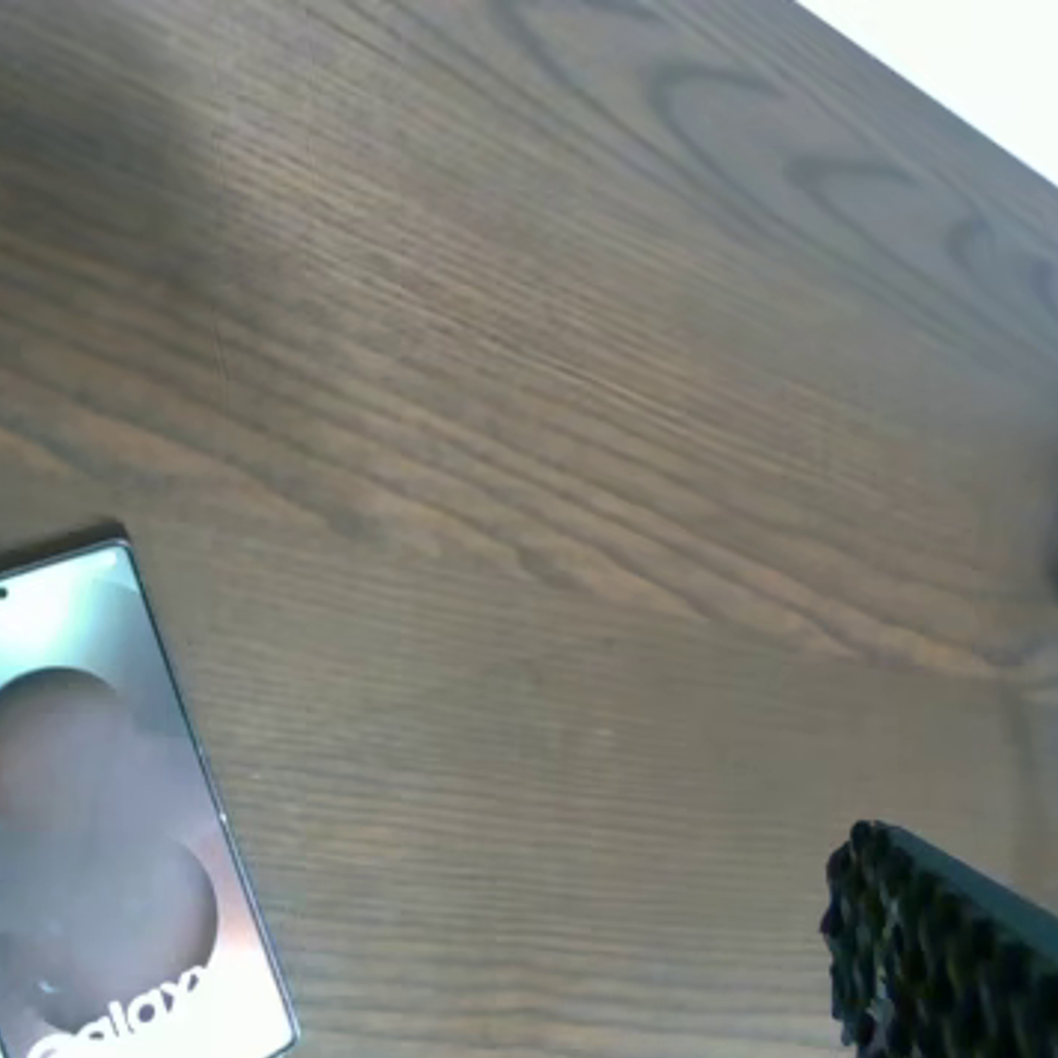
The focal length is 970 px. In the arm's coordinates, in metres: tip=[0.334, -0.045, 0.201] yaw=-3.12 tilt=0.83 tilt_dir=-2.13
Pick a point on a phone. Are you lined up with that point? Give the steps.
Phone: pixel (40, 738)
Going straight down, the gripper lands at: (23, 786)
Error right in the image ≈ 0.003 m
Error up in the image ≈ 0.013 m
Image right, in the arm's axes = (cos(yaw), sin(yaw)) = (cos(-3.12), sin(-3.12)) = (-1.000, -0.022)
Image up, in the arm's axes = (-sin(yaw), cos(yaw)) = (0.022, -1.000)
Move = error right × image right + error up × image up = 0.003 × (-1.000, -0.022) + 0.013 × (0.022, -1.000) = (-0.003, -0.013) m
Target = tip + move = (0.334, -0.045) + (-0.003, -0.013) = (0.331, -0.058) m
Length of the move = √((-0.003)² + (-0.013)²) = 0.013 m
Lined up (within 0.02 m)? 0.013 < 0.02, so yes
